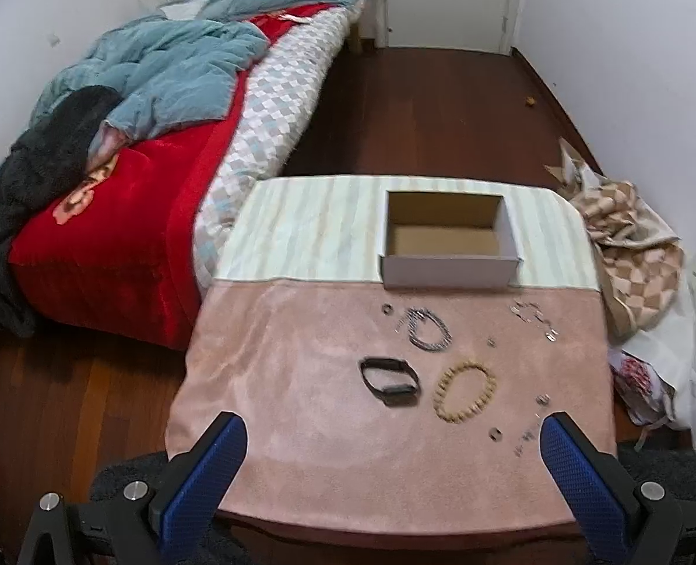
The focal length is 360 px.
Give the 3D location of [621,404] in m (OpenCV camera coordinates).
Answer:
(0.727, 0.320, 0.711)

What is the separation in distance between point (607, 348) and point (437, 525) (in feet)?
1.086

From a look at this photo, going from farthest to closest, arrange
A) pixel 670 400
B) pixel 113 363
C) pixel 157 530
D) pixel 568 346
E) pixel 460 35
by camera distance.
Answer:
pixel 460 35 > pixel 113 363 > pixel 670 400 > pixel 568 346 > pixel 157 530

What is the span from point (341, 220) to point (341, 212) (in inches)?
0.74

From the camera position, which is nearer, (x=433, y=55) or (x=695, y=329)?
(x=695, y=329)

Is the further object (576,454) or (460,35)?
(460,35)

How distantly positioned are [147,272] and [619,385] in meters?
1.084

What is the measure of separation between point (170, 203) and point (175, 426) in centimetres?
36.7

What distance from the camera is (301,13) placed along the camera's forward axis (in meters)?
1.255

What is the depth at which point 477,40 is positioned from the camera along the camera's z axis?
1.929 metres

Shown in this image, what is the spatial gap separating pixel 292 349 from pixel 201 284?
0.232m

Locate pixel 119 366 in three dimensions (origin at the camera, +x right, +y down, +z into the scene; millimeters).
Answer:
(-739, 244, 949)

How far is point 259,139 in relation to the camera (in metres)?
0.709

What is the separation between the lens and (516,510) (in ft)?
1.006

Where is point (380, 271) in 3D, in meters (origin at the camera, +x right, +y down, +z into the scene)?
(0.042, -0.015, 0.466)

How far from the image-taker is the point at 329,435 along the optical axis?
0.386 m

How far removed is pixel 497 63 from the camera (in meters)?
1.878

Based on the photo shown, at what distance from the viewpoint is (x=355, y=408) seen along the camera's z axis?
402mm

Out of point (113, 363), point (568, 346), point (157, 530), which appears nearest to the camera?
point (157, 530)

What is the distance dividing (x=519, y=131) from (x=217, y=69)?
1.298m

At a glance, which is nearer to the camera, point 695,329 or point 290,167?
point 695,329

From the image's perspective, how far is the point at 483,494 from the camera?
32.5 centimetres

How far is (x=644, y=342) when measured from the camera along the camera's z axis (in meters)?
0.644
